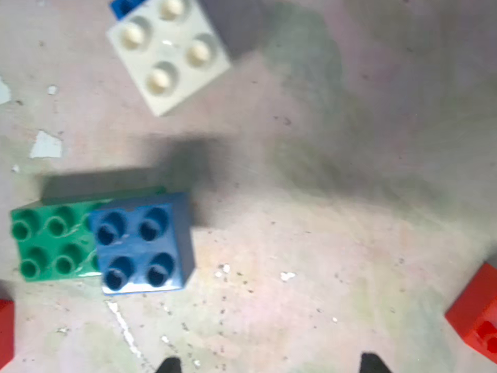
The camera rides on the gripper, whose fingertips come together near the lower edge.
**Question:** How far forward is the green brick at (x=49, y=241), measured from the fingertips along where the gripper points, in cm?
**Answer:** 6

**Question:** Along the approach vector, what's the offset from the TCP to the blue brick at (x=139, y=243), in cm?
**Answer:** 4

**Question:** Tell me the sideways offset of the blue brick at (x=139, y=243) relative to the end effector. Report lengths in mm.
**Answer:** left 47

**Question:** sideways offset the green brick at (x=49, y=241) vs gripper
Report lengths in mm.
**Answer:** left 96

